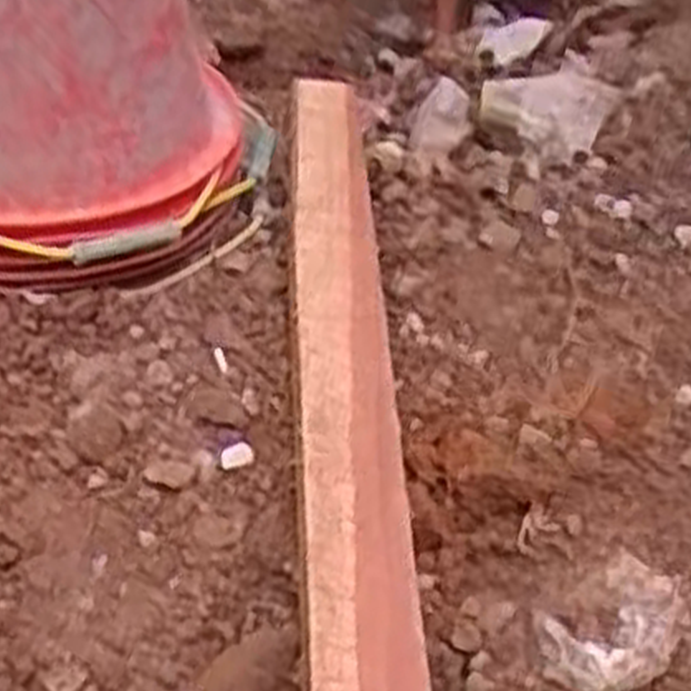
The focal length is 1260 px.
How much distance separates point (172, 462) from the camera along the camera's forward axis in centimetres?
77.0

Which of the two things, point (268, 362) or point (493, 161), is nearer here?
point (268, 362)

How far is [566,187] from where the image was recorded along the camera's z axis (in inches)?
38.33

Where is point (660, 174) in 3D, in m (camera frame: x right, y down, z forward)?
(0.241, -0.132, 0.986)

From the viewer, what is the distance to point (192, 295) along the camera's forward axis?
87.8 cm

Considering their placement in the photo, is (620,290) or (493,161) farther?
(493,161)

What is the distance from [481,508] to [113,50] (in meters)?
0.374

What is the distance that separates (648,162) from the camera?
1001 millimetres

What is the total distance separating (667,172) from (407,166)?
0.651 feet

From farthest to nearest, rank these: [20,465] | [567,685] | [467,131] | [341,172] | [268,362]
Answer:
[467,131] > [341,172] > [268,362] > [20,465] > [567,685]

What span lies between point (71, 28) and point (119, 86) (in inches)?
1.98

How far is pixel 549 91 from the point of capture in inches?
40.53

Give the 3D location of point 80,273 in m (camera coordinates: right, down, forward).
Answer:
(-0.181, -0.049, 0.847)

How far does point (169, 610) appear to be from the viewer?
72.6cm

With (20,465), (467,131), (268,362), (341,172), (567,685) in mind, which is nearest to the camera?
(567,685)

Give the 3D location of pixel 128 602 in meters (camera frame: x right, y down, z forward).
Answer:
(-0.126, 0.149, 0.729)

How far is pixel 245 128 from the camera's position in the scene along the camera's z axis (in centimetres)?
99.8

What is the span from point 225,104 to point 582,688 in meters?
0.525

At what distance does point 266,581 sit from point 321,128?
15.93 inches

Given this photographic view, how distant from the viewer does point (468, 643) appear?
699 mm

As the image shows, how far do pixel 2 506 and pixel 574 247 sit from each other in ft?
1.473

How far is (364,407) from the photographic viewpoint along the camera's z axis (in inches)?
29.33
